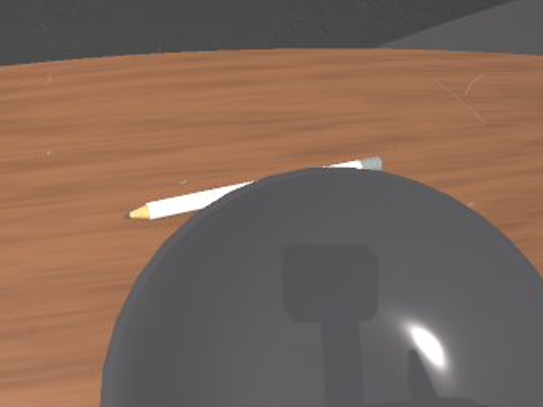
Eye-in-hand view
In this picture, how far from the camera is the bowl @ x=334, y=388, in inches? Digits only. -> 8.8
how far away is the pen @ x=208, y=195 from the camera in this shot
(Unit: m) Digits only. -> 0.252
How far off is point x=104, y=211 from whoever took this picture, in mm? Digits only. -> 245
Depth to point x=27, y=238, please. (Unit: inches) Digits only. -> 9.0
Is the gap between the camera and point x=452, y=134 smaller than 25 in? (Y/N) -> Y
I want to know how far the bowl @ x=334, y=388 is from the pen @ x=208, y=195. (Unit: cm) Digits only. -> 10.2
